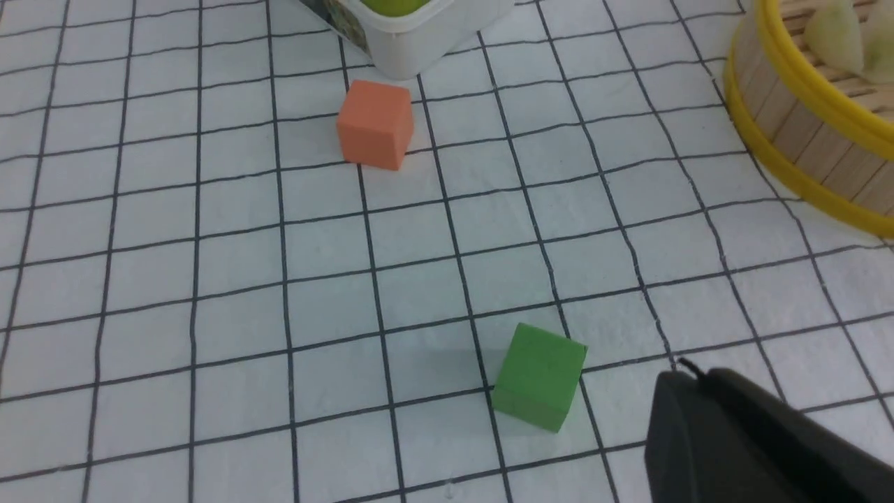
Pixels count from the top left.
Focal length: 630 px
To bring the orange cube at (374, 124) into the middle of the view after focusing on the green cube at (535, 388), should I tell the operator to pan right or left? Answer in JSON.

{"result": "left"}

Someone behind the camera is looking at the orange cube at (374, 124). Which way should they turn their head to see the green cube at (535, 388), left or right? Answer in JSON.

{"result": "right"}

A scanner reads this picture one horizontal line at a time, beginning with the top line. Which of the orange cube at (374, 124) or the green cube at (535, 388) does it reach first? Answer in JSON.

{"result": "the orange cube"}

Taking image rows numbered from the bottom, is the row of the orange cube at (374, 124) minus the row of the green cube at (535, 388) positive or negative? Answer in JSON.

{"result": "positive"}

